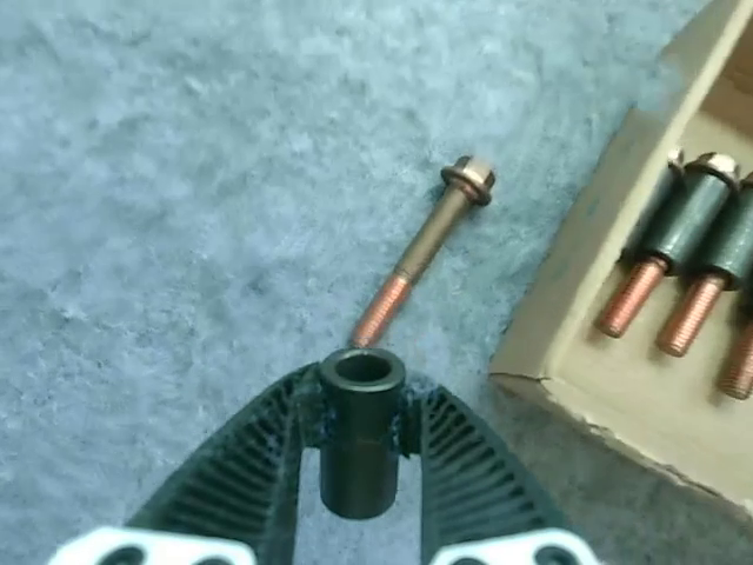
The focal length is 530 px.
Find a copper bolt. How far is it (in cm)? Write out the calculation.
Position in the image: (626, 303)
Edge pixels: (604, 334), (658, 257)
Apparent span = √((658 − 604)² + (334 − 257)²) = 94 px
Real span ≈ 3.2 cm
Depth = focal length × real span ÷ apparent span = 530 × 3.2 ÷ 94 = 18.0 cm
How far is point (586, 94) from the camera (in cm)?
20.5
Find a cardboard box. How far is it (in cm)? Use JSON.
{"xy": [650, 403], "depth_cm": 18.9}
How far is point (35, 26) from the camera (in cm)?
18.6
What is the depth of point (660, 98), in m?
0.172
